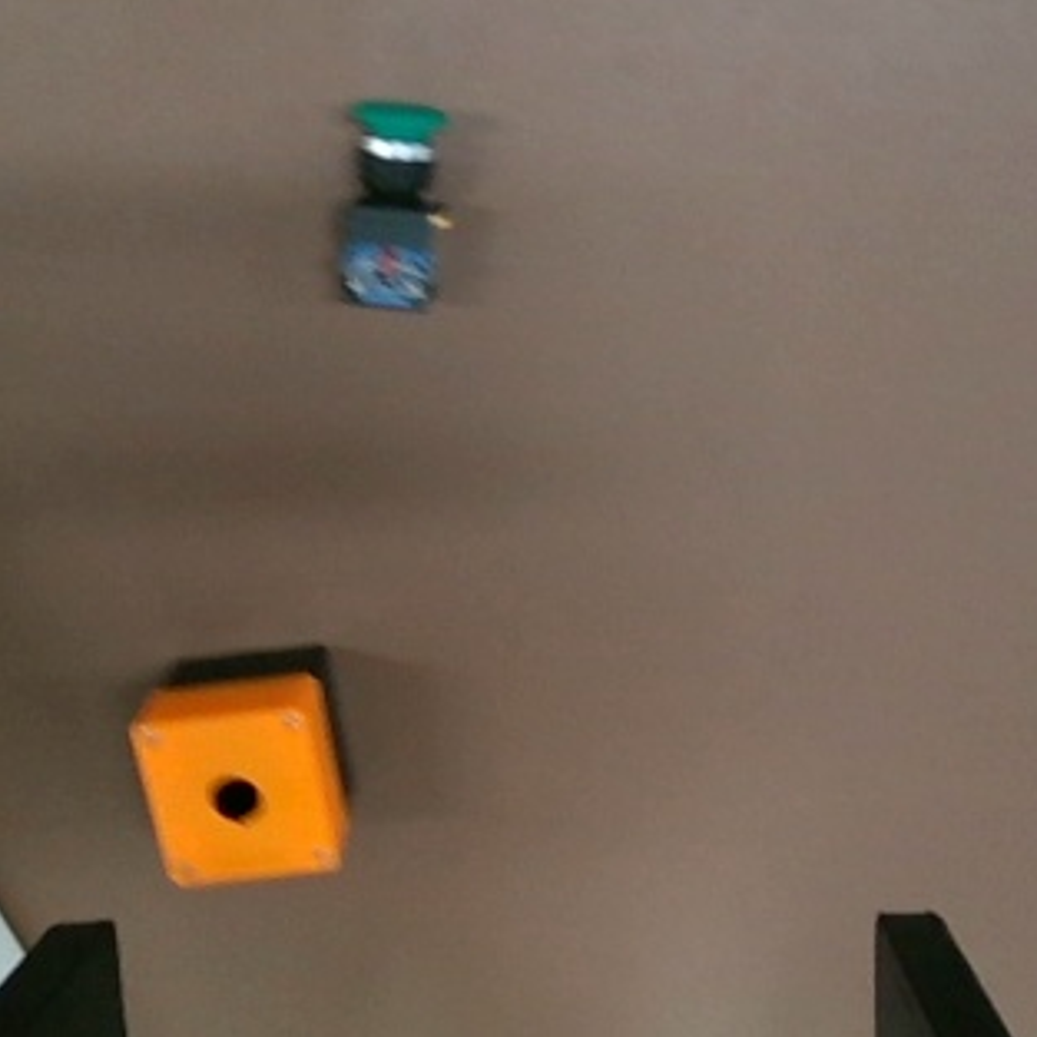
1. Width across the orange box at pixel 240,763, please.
around 8.2 cm
